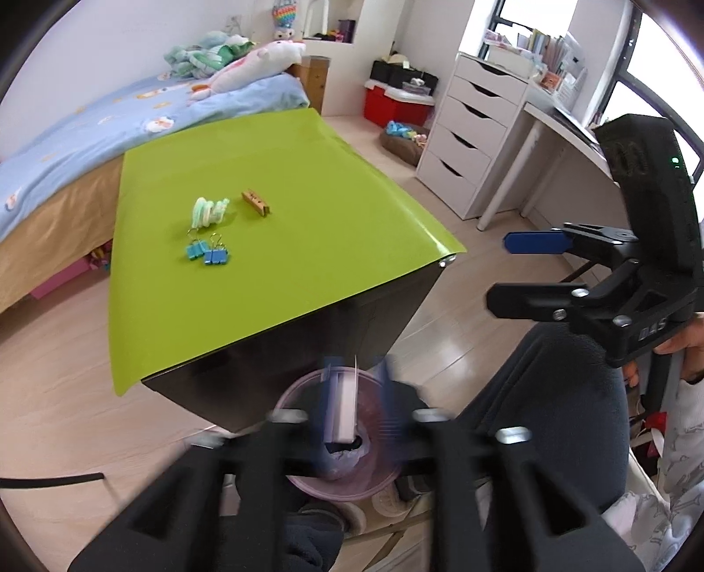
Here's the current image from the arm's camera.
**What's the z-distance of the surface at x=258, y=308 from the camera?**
0.248 meters.

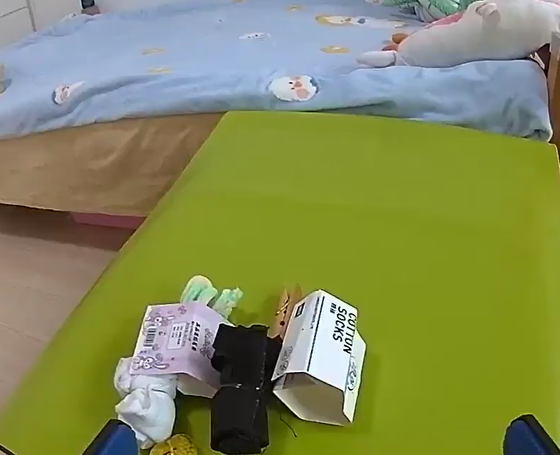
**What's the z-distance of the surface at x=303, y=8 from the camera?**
1.407 meters.

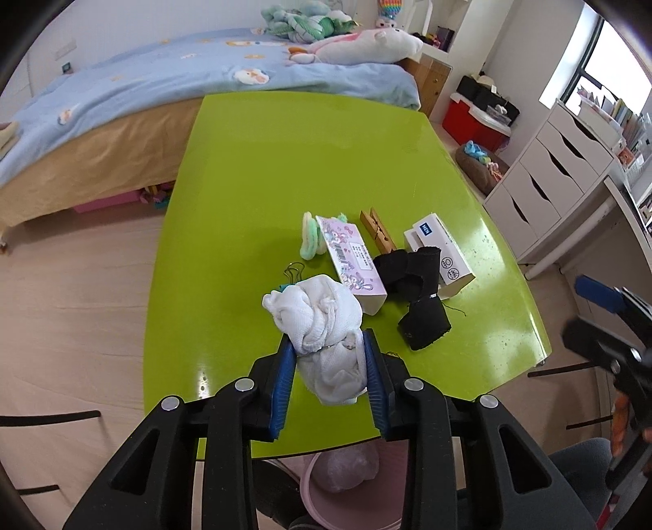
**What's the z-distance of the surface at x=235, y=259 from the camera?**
0.208 meters.

